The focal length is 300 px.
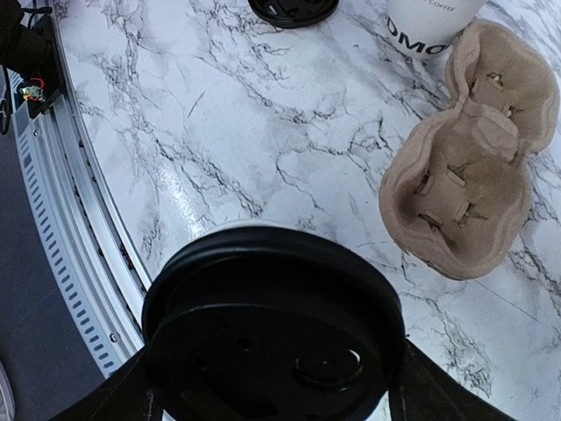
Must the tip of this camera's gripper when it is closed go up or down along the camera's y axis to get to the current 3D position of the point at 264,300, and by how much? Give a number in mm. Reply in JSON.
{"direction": "up", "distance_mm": 32}

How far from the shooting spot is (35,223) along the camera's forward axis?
0.296 m

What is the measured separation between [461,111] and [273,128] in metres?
0.152

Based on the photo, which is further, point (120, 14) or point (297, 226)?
point (120, 14)

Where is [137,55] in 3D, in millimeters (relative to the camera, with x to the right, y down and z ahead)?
(-152, -170, 286)

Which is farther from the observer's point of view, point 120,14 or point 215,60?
point 120,14

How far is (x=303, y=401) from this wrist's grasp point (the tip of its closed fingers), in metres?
0.020

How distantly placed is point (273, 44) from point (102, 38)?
8.98 inches

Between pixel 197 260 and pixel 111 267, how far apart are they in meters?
0.247

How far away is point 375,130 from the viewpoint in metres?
0.239

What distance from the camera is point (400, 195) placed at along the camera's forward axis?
0.190m

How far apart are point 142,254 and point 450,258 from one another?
10.05 inches

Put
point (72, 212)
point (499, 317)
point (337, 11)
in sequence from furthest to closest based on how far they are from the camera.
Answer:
point (72, 212), point (337, 11), point (499, 317)

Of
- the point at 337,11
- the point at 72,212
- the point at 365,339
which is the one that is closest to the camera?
the point at 365,339

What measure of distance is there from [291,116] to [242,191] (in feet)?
0.252

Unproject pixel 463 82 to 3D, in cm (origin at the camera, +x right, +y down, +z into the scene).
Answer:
(13.5, -9.0, 17.3)

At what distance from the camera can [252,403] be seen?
81mm

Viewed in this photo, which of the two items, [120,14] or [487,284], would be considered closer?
[487,284]

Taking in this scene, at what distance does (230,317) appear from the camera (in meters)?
0.065

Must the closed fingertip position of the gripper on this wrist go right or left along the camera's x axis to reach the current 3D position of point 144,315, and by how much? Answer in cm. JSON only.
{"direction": "left", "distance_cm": 4.1}

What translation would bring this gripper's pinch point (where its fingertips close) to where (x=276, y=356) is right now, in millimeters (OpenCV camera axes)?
(0, -15, -24)

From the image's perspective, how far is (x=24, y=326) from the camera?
11.48 inches

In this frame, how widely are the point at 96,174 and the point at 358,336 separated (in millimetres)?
308

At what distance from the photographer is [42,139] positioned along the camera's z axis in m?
0.303

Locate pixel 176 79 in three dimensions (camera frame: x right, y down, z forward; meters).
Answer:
(-0.097, -0.128, 0.273)

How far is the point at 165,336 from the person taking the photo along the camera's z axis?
7.1 cm

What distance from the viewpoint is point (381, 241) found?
0.232 meters
